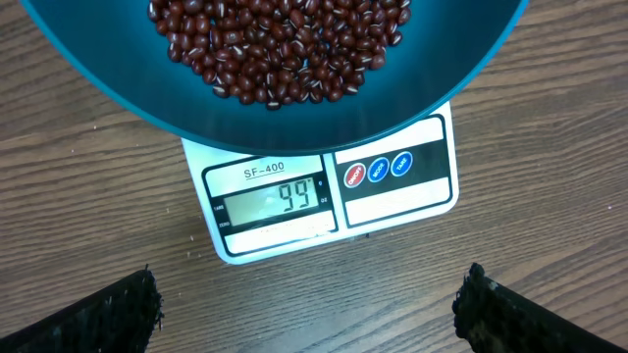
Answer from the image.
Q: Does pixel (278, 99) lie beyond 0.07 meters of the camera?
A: Yes.
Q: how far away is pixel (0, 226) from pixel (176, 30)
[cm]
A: 16.7 centimeters.
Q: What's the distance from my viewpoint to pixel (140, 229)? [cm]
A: 19.8 centimeters.
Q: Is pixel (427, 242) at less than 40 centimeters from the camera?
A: Yes.
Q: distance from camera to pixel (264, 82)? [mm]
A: 148 millimeters.
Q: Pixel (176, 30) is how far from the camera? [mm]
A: 141 millimeters.
